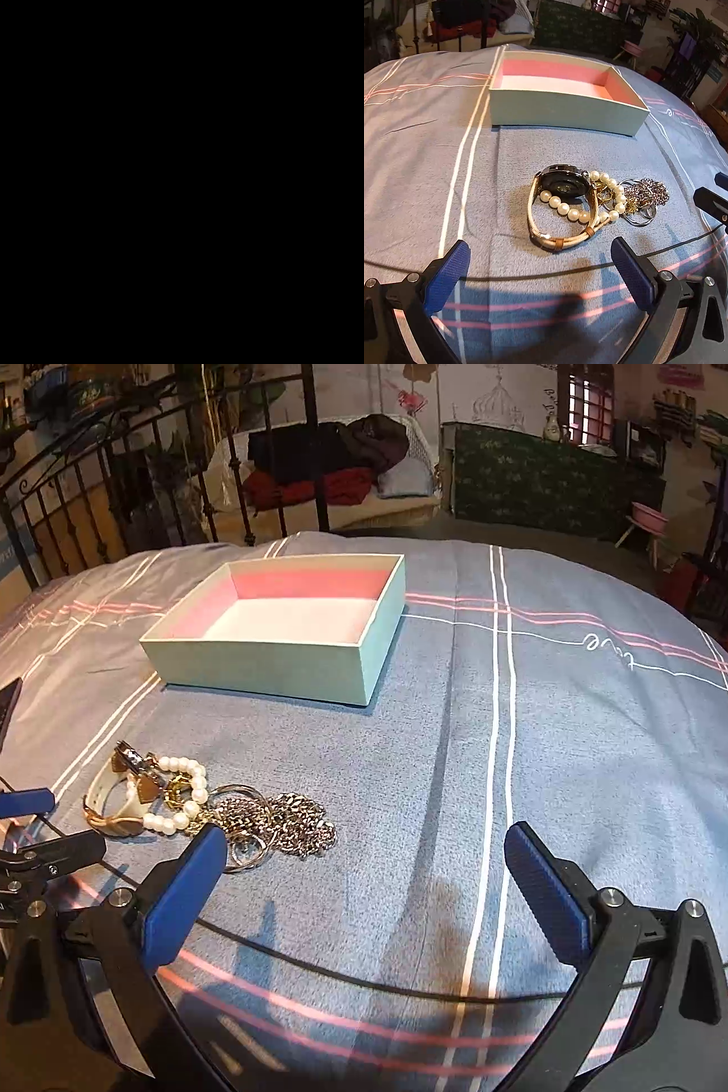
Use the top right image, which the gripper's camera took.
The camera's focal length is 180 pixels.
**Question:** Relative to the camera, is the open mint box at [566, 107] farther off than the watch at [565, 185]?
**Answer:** Yes

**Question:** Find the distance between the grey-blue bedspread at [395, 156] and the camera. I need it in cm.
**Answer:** 14.7

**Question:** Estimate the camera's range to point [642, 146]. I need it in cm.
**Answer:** 22.9

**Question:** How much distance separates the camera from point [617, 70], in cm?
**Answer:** 40.6

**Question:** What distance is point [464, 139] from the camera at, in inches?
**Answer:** 7.2

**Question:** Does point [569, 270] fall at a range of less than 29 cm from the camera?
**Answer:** Yes

